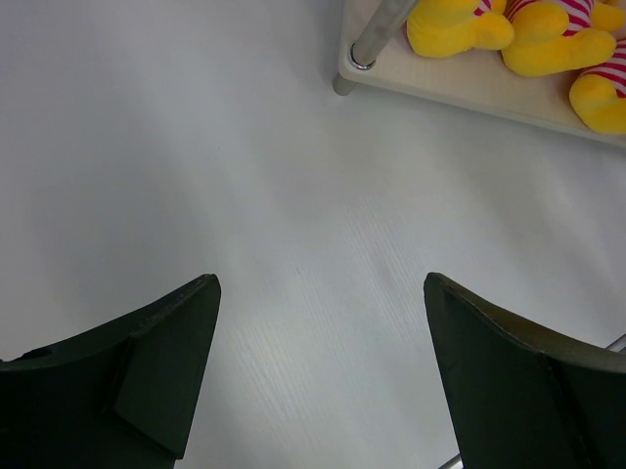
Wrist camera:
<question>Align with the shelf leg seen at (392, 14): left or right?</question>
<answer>Right.</answer>
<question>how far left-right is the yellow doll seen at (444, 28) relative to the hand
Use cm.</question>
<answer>10.9 cm right.</answer>
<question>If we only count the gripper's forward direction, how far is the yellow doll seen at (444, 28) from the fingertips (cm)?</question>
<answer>27.6 cm.</answer>
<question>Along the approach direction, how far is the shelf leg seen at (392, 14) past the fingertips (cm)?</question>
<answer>24.5 cm.</answer>
